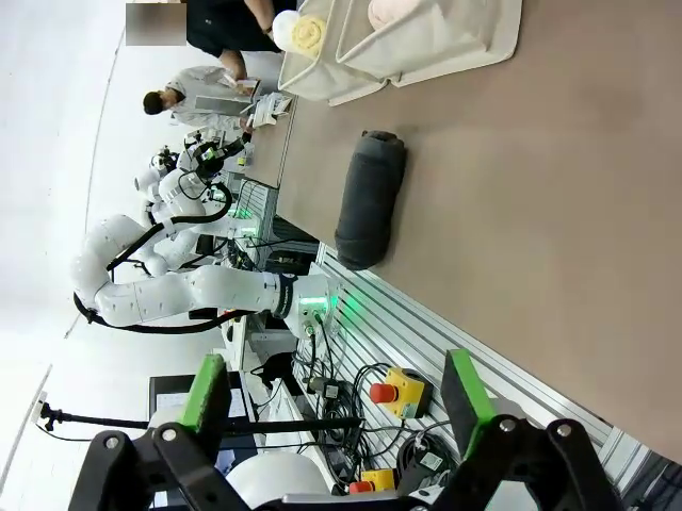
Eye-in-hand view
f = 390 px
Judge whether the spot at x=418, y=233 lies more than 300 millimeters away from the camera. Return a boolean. True
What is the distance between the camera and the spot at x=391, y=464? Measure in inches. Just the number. 29.0
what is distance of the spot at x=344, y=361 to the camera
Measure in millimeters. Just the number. 980
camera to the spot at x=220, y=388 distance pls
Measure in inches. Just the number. 4.7
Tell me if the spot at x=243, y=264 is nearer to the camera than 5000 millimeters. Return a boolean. True
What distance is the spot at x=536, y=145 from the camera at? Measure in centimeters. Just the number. 35.0
